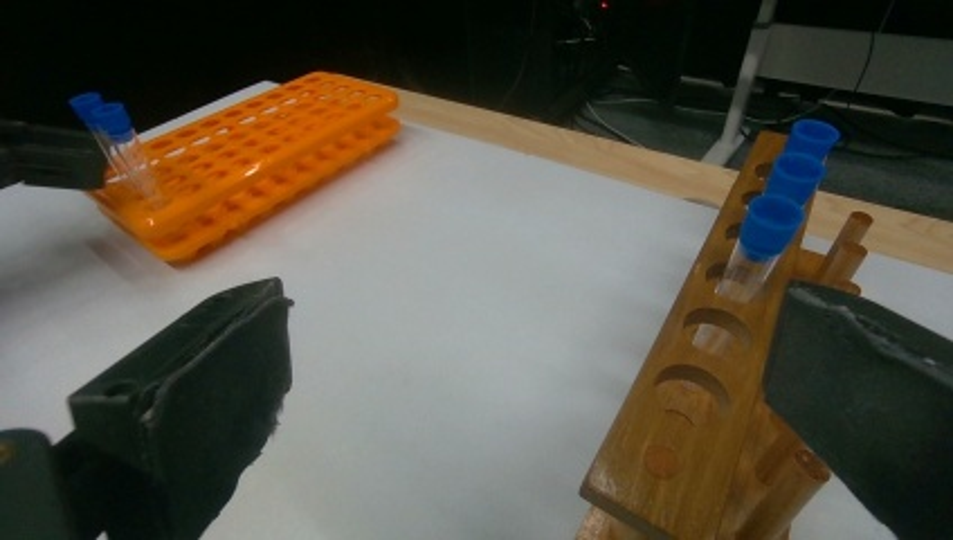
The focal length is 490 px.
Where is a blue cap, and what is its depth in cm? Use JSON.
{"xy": [776, 217], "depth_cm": 15.9}
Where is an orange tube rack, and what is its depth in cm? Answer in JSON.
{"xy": [239, 163], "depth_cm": 37.5}
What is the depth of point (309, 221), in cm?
38.7
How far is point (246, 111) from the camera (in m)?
0.441
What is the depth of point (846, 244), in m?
0.219
